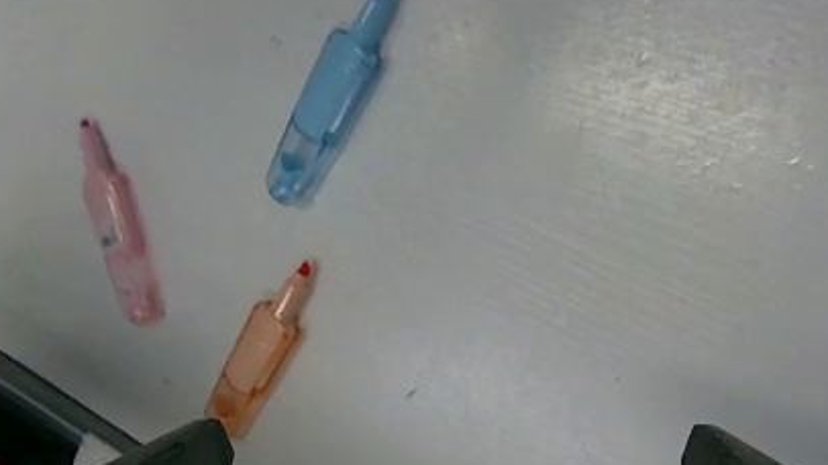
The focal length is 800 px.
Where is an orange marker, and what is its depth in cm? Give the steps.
Position in the image: (268, 343)
Endpoints: (242, 334), (289, 358)
Size in the image = sqrt((289 - 242)^2 + (358 - 334)^2) = 53 px
Physical size: about 2.7 cm
Depth = focal length * physical size / size in the image = 800 * 2.7 / 53 = 40.8 cm
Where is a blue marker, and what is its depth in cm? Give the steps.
Position in the image: (349, 64)
Endpoints: (310, 77), (364, 103)
Size in the image = sqrt((364 - 310)^2 + (103 - 77)^2) = 60 px
Physical size: about 2.6 cm
Depth = focal length * physical size / size in the image = 800 * 2.6 / 60 = 34.7 cm
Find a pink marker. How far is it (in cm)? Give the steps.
Position in the image: (109, 192)
Endpoints: (83, 119), (151, 322)
Size in the image = sqrt((151 - 83)^2 + (322 - 119)^2) = 214 px
Physical size: about 11.9 cm
Depth = focal length * physical size / size in the image = 800 * 11.9 / 214 = 44.5 cm
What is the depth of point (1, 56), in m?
0.467
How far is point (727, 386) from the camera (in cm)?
30.3
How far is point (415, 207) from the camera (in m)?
0.353
